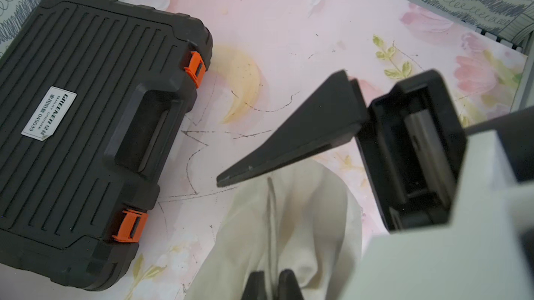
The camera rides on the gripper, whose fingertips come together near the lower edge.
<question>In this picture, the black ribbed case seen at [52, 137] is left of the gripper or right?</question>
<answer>Left.</answer>
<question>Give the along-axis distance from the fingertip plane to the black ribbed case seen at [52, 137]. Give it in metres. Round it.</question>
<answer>0.23 m.</answer>
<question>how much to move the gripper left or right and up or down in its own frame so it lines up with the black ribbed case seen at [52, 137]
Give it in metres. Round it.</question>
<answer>Left by 0.28 m, down by 0.05 m.</answer>
